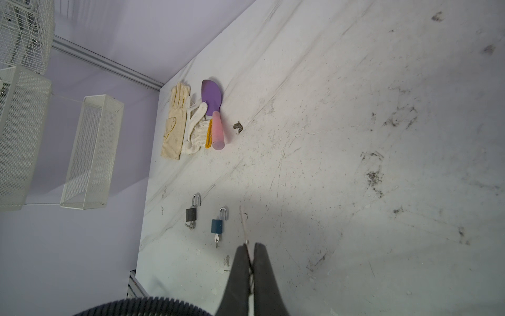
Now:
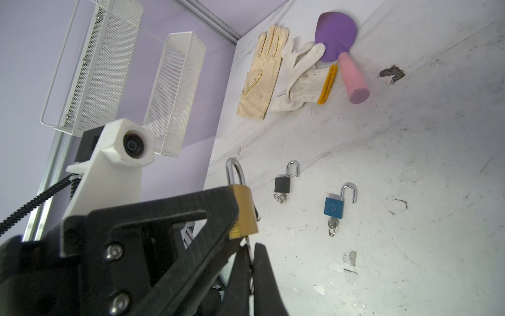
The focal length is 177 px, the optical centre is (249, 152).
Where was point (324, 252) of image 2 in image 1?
[215, 262]
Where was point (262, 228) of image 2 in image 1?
[182, 254]
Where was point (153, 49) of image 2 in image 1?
[71, 110]
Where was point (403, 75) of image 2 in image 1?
[242, 128]
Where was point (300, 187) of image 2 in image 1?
[202, 214]
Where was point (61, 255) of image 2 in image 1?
moved
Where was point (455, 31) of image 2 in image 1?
[259, 103]
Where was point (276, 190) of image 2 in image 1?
[187, 220]
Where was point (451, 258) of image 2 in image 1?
hidden
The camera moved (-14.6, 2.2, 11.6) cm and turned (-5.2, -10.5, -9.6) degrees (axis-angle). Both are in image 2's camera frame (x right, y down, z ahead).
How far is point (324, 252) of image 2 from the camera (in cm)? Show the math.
Same point in image 1: (215, 262)
Lens distortion: small, but non-square pixels can throw off triangulation
Estimated depth: about 26.9 cm
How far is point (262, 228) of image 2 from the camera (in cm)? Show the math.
Same point in image 1: (182, 254)
Lens distortion: small, but non-square pixels can throw off triangulation
Estimated depth: about 37.8 cm
